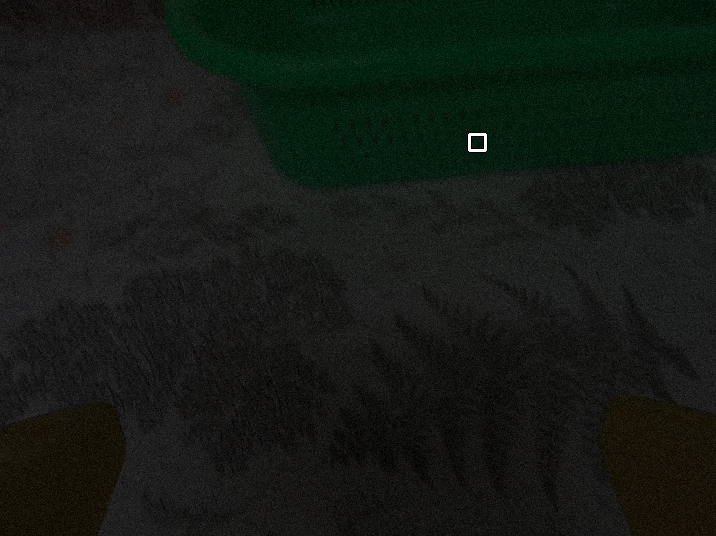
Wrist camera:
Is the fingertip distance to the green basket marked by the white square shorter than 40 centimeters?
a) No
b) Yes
b
